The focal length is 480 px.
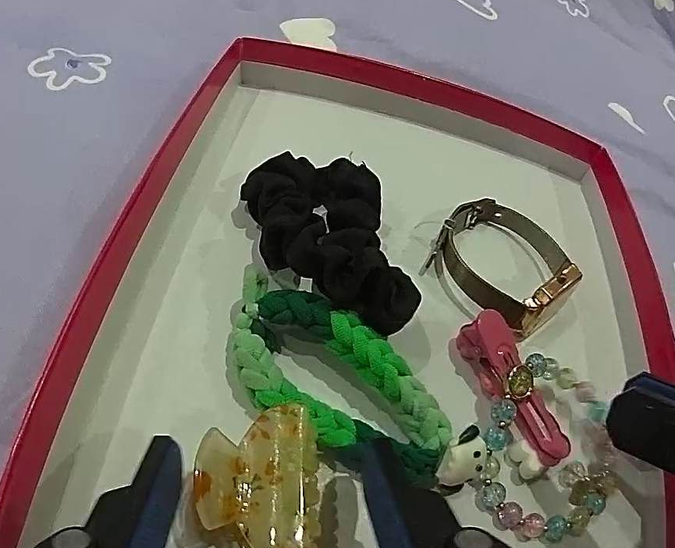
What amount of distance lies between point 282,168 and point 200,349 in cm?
7.5

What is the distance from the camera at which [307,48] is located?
0.229m

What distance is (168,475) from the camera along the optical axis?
9.5 cm

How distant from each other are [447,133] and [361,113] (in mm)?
47

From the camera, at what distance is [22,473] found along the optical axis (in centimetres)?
9.2

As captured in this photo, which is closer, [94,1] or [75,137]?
[75,137]

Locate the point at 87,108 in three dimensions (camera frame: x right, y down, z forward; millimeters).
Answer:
(-107, -77, 185)

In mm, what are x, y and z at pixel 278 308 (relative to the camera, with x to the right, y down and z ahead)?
(-18, 11, 146)

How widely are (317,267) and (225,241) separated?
0.147 ft

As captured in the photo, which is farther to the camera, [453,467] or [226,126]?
[226,126]

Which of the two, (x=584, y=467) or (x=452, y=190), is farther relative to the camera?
(x=452, y=190)

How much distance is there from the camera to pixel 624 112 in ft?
1.050

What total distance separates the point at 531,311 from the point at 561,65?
0.251 m

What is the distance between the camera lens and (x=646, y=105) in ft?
1.139

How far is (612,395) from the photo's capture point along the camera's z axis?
174 millimetres

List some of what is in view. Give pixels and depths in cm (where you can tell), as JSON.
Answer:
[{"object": "red-rimmed tray", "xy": [76, 346], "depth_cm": 11.7}, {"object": "green braided band", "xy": [333, 377]}]

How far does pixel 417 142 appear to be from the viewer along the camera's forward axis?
236 millimetres

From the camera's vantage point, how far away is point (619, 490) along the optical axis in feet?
0.484
